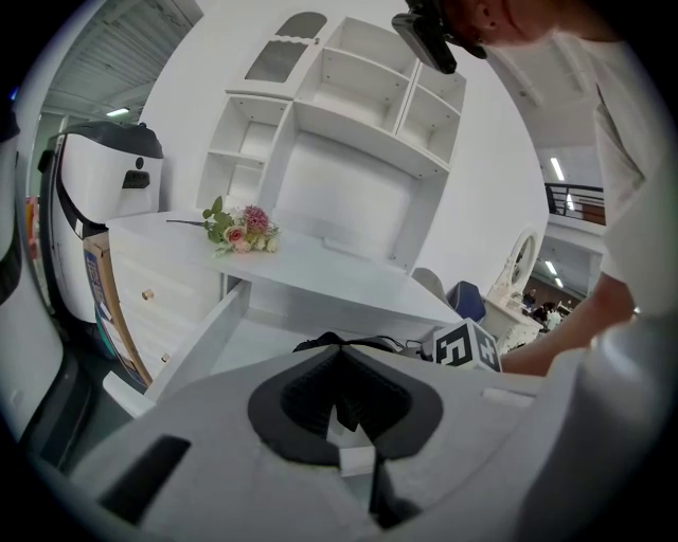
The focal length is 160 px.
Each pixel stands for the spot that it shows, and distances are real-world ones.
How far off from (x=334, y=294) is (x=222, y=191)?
789 mm

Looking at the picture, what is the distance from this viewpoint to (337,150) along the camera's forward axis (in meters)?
0.699

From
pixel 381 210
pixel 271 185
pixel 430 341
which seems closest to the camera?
pixel 430 341

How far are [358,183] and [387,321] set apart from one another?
69.1 cm

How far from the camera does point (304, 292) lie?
10.62 inches

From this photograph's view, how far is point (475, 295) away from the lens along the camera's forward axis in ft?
3.542

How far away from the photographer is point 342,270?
17.41 inches

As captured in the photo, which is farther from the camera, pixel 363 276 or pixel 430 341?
pixel 363 276

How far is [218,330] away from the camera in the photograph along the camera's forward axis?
20.2cm

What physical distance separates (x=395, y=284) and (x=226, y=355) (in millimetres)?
477

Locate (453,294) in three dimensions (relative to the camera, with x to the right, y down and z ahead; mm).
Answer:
(881, 203, 1074)

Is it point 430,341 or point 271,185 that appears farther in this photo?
point 271,185

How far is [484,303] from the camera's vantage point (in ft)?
3.677

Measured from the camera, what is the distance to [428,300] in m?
0.461

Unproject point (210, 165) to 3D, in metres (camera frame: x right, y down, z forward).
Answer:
(-0.522, -0.417, 0.472)

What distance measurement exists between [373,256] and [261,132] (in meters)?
0.846

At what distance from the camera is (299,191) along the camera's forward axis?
74.9 cm

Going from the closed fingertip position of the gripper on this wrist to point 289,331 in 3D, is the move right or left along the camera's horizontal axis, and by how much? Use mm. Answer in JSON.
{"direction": "left", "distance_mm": 119}

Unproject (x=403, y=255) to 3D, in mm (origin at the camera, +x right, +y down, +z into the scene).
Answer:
(325, -67, 786)

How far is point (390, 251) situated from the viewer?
35.96 inches

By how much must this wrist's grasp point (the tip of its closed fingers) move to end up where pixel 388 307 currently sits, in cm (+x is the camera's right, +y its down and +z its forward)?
(9.1, 2.6, 20.2)

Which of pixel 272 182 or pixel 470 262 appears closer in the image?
pixel 272 182

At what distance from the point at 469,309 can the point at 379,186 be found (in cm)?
112.0

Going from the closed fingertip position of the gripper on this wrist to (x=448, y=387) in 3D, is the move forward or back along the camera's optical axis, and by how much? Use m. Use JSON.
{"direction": "back", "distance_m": 0.059}

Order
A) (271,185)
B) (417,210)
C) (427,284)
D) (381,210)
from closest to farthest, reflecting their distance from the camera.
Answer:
(271,185) → (417,210) → (381,210) → (427,284)

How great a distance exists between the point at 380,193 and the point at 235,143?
0.774 meters

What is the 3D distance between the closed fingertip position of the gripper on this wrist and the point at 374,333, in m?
0.336
